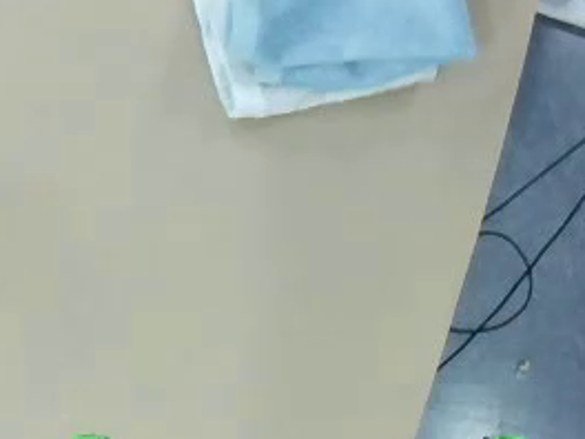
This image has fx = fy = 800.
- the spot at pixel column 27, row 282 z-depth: 61 centimetres.
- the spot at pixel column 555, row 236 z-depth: 151 centimetres.
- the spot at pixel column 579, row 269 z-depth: 151 centimetres.
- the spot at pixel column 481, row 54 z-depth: 62 centimetres.
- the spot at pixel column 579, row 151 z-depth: 151 centimetres.
